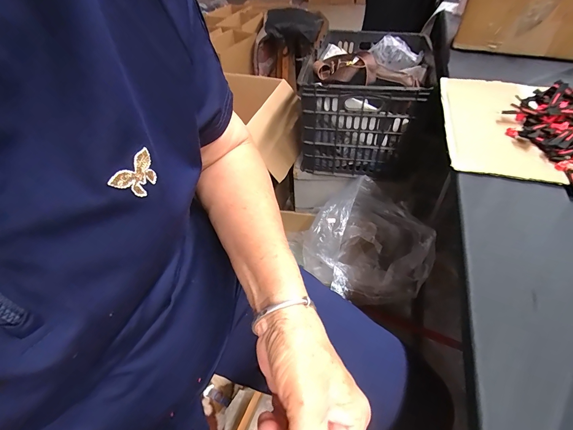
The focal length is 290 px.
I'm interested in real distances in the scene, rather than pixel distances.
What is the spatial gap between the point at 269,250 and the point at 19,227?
0.16 meters

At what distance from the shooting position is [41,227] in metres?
0.15

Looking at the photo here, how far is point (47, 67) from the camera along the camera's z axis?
0.14 meters

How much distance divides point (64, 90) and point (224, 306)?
244 mm

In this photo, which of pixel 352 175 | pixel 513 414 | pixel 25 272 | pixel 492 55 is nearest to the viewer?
pixel 25 272

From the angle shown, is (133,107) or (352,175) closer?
(133,107)

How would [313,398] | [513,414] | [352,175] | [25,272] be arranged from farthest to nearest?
[352,175] > [513,414] > [313,398] > [25,272]

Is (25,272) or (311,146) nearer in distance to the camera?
(25,272)

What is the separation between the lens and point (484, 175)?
0.40 m

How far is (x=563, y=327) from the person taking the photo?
263mm

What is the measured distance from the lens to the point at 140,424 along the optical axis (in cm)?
25.2

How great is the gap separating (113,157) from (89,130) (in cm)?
1.7

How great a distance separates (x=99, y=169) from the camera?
159mm

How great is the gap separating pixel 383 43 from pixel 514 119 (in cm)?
63.8

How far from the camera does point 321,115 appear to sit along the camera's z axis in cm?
79.2

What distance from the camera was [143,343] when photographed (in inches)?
9.30

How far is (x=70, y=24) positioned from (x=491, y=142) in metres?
0.55

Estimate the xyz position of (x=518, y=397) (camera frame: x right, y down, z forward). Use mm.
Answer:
(179, 140, 227)

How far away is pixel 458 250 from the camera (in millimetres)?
844

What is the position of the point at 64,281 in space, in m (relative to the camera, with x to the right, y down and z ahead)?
(-0.117, 0.035, 0.155)

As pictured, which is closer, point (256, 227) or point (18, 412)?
point (18, 412)

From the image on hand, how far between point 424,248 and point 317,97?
47.1 centimetres

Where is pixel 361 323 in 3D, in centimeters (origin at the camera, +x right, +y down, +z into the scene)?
(10.2, 14.6, 39.8)
